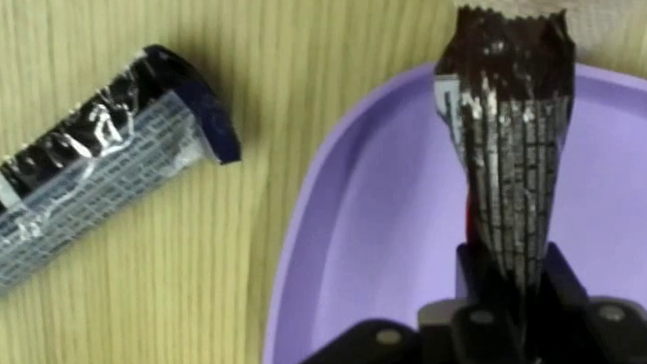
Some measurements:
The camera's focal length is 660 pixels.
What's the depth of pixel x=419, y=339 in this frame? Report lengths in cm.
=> 11.9 centimeters
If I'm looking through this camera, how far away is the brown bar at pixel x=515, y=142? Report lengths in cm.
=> 13.8 centimeters
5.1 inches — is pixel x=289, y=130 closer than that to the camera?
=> no
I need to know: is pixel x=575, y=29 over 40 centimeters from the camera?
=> no
